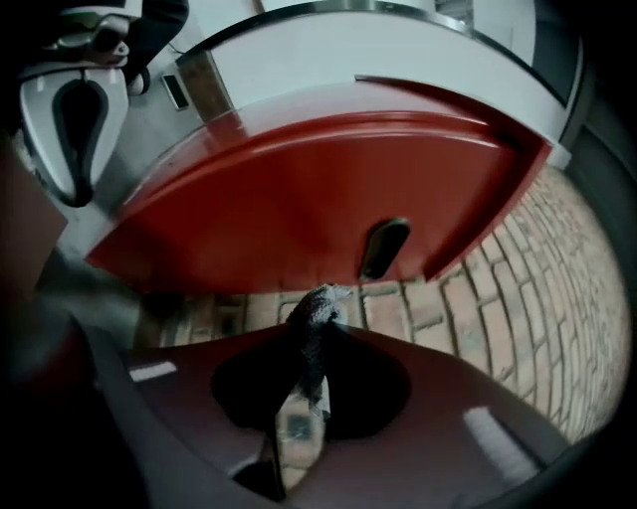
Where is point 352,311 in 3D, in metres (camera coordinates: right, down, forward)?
(0.045, 0.080, 0.187)

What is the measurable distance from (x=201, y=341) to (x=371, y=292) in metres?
0.291

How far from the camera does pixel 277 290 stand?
20.8cm

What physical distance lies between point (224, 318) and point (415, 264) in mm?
287

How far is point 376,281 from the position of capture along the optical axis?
0.641 ft

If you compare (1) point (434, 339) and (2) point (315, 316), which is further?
(1) point (434, 339)

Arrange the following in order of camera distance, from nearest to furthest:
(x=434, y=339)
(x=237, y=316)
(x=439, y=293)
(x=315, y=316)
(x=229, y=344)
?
1. (x=229, y=344)
2. (x=315, y=316)
3. (x=434, y=339)
4. (x=439, y=293)
5. (x=237, y=316)

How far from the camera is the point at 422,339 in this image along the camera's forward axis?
0.494 ft

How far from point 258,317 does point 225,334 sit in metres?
0.067

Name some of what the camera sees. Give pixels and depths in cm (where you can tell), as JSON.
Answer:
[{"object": "box", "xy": [300, 188]}, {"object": "grey cloth", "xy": [316, 306], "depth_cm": 10.1}]

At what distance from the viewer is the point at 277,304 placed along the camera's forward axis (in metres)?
0.210

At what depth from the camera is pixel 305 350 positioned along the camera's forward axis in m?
0.096

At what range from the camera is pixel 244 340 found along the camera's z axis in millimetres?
66

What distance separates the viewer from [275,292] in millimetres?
217

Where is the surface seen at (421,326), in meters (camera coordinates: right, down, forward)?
(0.131, 0.097, 0.158)

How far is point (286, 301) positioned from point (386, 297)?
5.53 inches

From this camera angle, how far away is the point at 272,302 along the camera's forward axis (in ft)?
0.698

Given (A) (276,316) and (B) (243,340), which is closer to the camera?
(B) (243,340)
